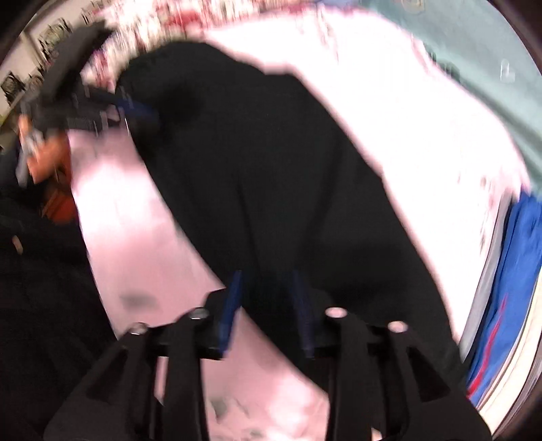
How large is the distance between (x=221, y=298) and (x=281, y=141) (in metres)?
0.179

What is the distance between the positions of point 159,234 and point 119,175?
10.1cm

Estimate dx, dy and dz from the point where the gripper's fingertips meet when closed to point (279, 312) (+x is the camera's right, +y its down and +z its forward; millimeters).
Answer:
(9, 40, 35)

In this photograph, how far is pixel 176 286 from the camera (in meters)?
0.165

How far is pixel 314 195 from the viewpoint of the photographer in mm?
199

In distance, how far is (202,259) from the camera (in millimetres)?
175

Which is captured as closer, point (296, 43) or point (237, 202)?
point (237, 202)

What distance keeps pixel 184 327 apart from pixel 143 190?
6.96 inches

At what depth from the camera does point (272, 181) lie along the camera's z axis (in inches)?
7.85

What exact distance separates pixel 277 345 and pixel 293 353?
0.053ft

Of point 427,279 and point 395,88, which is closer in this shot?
point 427,279

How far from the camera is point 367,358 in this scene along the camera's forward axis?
0.050 metres

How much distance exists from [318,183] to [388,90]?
0.241 meters

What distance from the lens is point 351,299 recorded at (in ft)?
0.554

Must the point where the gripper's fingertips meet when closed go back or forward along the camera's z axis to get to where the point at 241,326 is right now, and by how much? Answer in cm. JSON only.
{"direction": "forward", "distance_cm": 3.0}

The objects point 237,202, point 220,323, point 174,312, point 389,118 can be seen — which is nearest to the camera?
point 220,323

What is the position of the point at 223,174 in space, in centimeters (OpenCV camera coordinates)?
(-4.4, -4.6, 19.9)

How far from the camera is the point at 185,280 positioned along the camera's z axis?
16.8 cm

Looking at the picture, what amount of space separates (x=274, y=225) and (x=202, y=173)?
0.089 m

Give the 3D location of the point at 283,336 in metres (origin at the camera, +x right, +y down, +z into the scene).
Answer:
(0.013, 0.097, 0.158)

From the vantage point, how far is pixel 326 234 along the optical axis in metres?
0.185

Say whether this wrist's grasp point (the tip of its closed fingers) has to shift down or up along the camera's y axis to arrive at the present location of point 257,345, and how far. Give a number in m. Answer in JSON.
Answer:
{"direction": "down", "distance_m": 0.067}

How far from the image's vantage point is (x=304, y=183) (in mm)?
203

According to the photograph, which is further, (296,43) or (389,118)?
(296,43)

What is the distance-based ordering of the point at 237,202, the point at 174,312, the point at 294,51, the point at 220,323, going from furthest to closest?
the point at 294,51 > the point at 237,202 > the point at 174,312 > the point at 220,323

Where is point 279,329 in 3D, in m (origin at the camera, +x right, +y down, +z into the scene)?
(0.010, 0.091, 0.160)

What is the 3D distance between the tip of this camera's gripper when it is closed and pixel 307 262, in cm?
5.8
